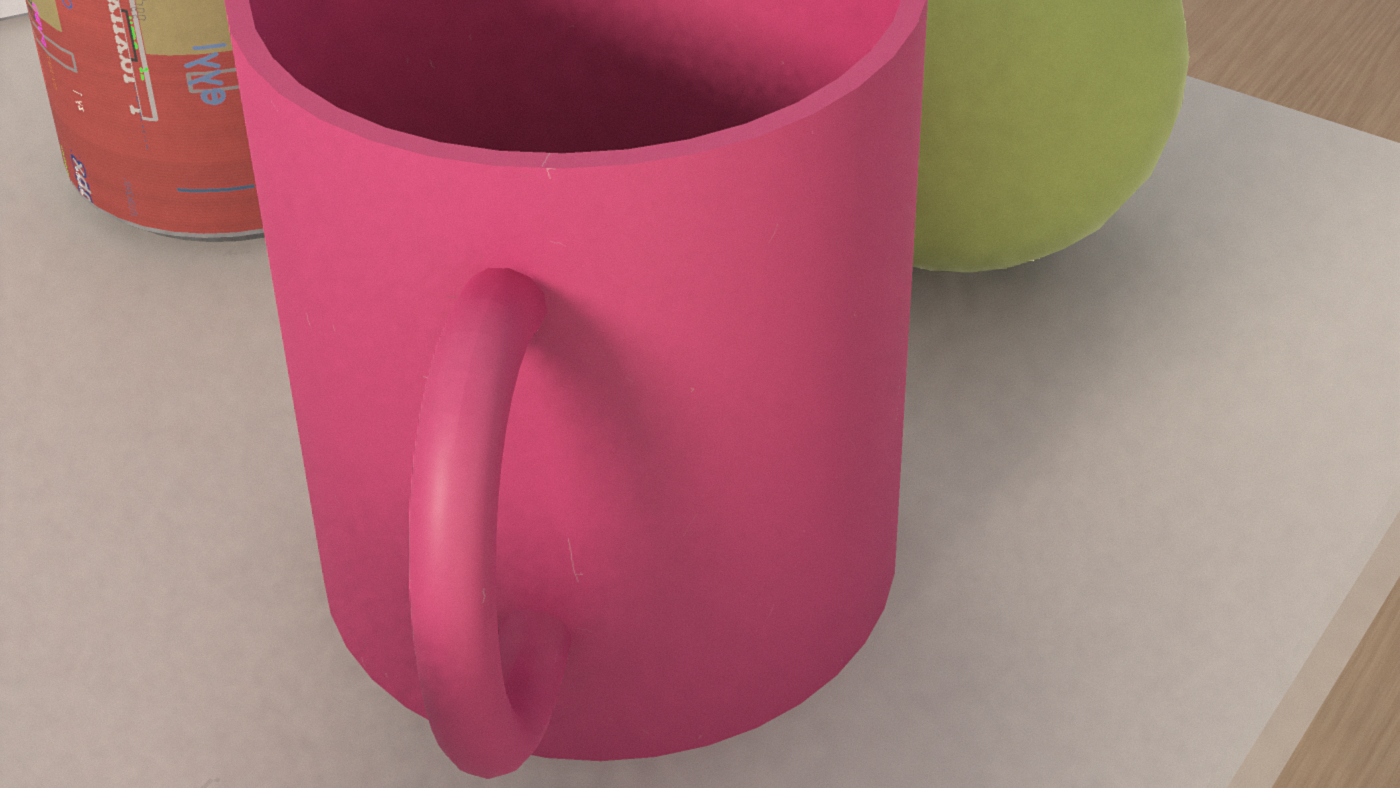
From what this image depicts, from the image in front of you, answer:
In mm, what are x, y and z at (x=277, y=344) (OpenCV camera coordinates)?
(-73, -9, 401)

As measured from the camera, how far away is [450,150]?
26.5 cm

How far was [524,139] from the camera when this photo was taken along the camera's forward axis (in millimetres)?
361

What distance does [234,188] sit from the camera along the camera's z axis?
41.1 centimetres

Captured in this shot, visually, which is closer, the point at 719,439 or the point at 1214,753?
the point at 719,439

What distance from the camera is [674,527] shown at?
301mm

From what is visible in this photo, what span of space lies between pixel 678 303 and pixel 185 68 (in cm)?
15.2

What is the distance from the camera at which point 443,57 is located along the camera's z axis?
34.5cm

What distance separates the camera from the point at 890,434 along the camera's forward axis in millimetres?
326

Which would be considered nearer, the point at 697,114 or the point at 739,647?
the point at 739,647

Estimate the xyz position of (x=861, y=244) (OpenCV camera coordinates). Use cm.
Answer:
(2.0, -1.9, 29.1)

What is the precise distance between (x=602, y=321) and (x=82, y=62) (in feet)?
0.535

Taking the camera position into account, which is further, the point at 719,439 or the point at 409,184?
the point at 719,439

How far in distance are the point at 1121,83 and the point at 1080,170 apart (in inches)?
0.61

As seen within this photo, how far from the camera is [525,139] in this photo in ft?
1.186

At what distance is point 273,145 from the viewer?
0.930ft

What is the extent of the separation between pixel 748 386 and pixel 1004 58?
100 millimetres
